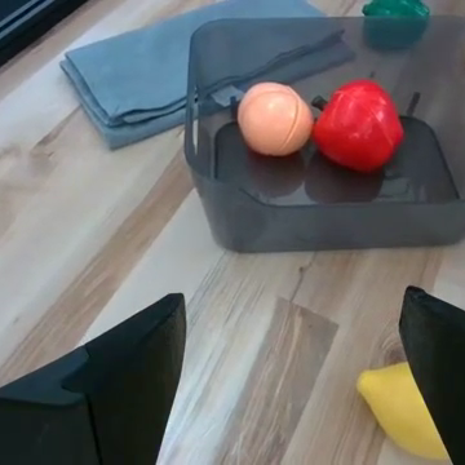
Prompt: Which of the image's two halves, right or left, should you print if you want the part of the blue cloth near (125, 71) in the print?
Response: left

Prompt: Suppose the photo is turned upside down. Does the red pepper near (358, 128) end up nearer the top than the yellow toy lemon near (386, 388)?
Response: no

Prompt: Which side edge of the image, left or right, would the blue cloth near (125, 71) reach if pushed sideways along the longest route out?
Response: right

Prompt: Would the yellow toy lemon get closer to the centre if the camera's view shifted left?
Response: no

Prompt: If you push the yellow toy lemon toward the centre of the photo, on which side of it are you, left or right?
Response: right

